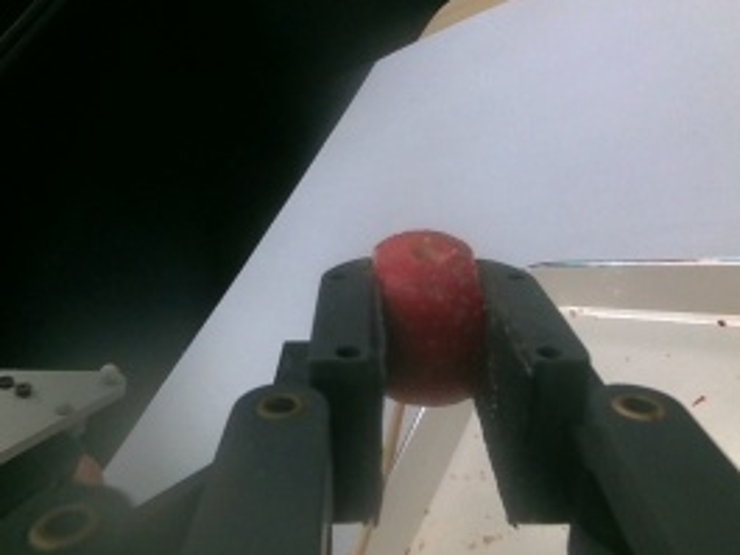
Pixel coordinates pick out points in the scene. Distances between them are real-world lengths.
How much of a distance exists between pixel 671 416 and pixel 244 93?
44.65 inches

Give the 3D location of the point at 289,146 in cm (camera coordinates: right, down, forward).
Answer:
(-15.3, -24.9, 114.8)

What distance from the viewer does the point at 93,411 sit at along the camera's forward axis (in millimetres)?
177

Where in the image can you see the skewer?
(361,548)

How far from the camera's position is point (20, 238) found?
37.62 inches

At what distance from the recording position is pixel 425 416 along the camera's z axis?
0.223 meters

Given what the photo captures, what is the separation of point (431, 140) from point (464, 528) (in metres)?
0.261

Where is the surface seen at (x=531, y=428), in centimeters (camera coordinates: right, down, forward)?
(2.0, 1.9, 7.7)

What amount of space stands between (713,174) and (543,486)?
7.04 inches

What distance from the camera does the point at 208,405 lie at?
41.8 cm

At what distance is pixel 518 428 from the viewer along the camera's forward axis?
7.9 cm

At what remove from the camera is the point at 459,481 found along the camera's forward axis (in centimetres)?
21.4

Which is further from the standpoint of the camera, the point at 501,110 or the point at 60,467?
the point at 501,110

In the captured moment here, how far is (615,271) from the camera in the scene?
19.8 cm

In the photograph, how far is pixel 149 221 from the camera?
1.038m

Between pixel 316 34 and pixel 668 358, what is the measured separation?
112.8 centimetres

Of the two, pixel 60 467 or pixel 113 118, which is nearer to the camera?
pixel 60 467
